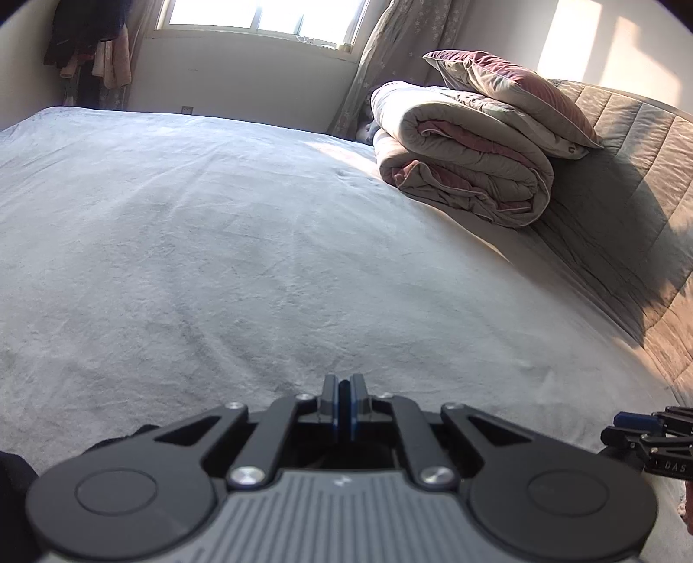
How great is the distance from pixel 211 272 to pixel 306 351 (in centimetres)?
13.8

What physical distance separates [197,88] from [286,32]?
742 mm

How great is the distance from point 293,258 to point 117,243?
22.2cm

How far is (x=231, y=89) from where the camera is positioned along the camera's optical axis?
1.75 meters

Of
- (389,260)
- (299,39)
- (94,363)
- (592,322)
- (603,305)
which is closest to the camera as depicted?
(94,363)

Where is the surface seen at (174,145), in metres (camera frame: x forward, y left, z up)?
(0.651, 0.411, 0.394)

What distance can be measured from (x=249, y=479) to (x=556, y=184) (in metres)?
1.14

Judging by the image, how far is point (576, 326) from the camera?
0.47m

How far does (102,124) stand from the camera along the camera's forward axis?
2.369 ft

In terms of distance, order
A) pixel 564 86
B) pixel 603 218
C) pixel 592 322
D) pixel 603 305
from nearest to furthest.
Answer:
pixel 592 322, pixel 603 305, pixel 603 218, pixel 564 86

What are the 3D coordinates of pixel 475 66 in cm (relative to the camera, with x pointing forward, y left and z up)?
(74.7, -42.0, 75.0)

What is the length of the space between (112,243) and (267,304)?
0.21 metres

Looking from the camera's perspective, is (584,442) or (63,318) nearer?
(63,318)

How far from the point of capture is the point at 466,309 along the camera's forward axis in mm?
410

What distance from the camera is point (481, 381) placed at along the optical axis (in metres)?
0.31

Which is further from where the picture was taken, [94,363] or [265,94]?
[265,94]

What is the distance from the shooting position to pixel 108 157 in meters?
0.51

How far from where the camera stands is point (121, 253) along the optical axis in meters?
0.30

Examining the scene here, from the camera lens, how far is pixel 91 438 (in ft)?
0.50

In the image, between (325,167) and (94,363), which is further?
(325,167)

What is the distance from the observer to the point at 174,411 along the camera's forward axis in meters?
0.20

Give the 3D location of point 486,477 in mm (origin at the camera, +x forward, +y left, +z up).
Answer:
(57, -31, -37)

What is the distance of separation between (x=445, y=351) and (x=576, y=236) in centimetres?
75.8
